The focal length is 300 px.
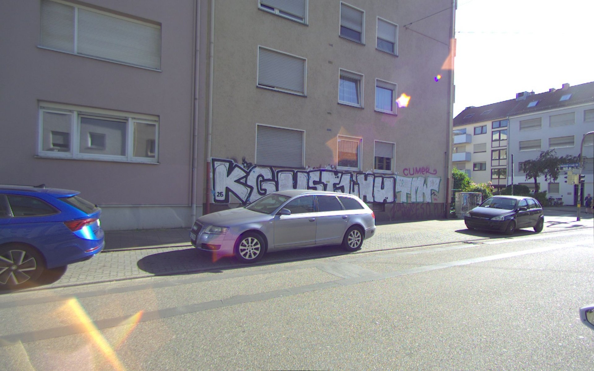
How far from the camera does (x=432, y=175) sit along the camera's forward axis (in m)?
16.2

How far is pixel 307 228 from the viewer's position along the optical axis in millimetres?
7128

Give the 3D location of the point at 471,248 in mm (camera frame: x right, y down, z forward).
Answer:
(4656, 1584, 8249)

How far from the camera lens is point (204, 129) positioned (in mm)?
10149

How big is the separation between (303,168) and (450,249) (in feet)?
20.0

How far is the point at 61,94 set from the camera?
27.0 ft

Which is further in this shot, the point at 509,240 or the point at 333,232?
the point at 509,240

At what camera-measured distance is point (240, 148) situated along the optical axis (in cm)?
1080

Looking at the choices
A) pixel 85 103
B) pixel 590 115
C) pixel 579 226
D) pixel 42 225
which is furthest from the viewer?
pixel 590 115

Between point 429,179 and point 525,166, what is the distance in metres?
27.2

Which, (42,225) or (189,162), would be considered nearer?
(42,225)

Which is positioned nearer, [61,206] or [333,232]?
[61,206]

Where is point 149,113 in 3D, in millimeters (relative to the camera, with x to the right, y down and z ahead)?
(-4605, -2216, 9394)

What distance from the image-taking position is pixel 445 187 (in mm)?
16687

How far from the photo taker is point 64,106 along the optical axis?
8.41 m

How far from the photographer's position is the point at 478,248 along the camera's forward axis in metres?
8.31

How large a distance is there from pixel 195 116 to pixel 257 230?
16.7 feet

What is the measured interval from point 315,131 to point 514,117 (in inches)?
1722

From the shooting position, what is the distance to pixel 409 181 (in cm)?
1529

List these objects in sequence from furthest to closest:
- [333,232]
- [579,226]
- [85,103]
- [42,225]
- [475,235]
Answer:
[579,226], [475,235], [85,103], [333,232], [42,225]

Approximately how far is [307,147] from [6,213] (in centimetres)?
920

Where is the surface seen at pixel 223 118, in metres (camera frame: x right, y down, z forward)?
(-2.62, -2.30, 10.50)

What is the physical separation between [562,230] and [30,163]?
61.2 ft
